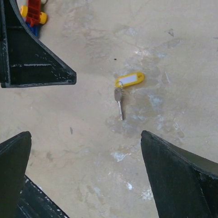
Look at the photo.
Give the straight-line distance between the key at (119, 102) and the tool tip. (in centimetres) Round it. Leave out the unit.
19
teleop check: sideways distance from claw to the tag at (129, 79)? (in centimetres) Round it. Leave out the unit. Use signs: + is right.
7
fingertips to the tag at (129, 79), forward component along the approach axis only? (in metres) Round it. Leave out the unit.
0.17
